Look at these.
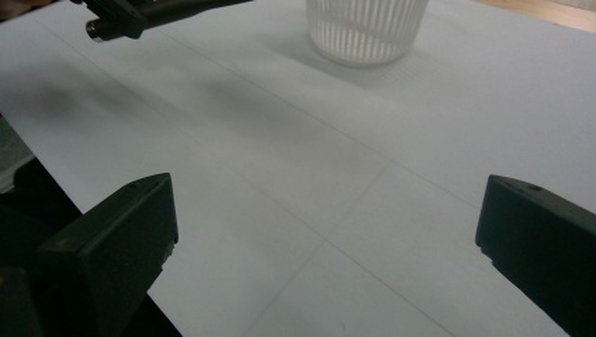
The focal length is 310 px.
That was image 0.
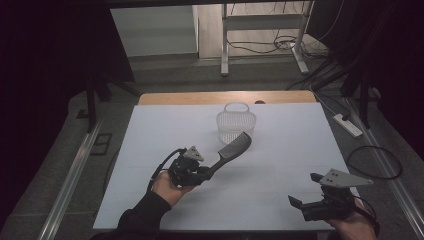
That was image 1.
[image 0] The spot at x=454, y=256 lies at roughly 0.213 metres from the camera.
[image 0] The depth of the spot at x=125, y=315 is 0.066 metres.
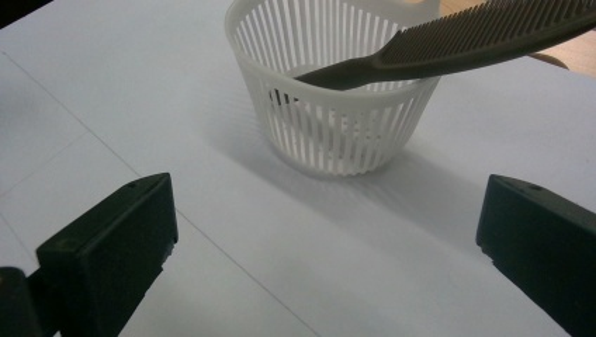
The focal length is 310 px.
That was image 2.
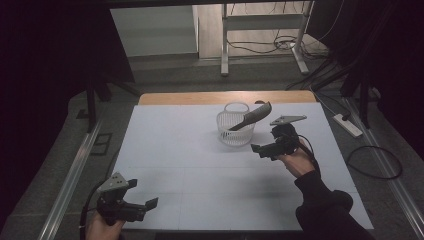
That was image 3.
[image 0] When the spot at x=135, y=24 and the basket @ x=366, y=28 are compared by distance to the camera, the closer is the spot at x=135, y=24.
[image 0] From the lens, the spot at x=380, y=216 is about 0.234 metres away.
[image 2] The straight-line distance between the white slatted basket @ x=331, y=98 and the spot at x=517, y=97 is 0.198 metres.
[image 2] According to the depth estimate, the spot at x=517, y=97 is 0.255 metres from the camera.
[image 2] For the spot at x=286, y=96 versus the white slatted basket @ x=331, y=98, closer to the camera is the white slatted basket @ x=331, y=98.
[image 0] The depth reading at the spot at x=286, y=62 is 0.351 metres.
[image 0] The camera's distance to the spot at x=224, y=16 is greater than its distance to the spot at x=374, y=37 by 0.114 metres.
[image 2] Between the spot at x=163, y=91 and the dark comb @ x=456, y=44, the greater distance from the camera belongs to the spot at x=163, y=91.
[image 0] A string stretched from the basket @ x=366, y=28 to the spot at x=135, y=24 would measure 0.206 metres.
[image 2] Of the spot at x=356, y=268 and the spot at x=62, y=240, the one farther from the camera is the spot at x=356, y=268.
